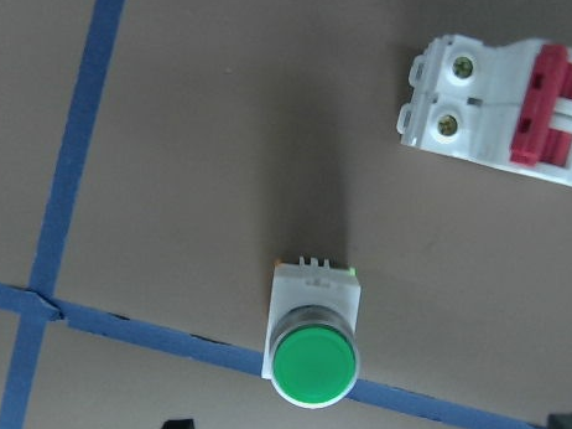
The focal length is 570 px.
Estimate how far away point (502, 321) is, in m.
0.233
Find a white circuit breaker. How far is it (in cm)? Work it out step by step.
Pixel: (536, 108)
Edge pixels: (522, 173), (554, 44)
Apparent span = √((554 − 522)² + (173 − 44)²) = 133 px
True span ≈ 3.4 cm
Depth = focal length × true span / apparent span = 570 × 3.4 / 133 = 14.6 cm
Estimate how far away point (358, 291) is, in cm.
19.3
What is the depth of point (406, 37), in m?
0.212
